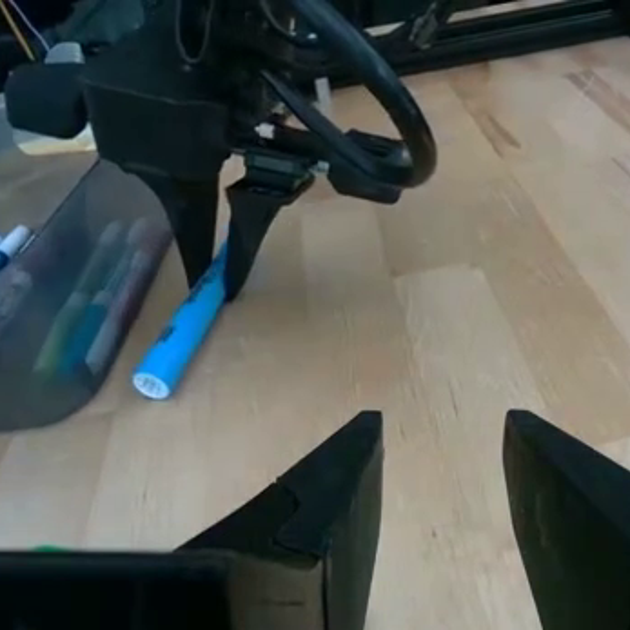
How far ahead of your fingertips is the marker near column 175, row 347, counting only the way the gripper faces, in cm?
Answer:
15.9cm
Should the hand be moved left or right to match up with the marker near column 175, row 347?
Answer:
Left
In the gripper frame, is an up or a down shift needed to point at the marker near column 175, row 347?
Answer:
Down
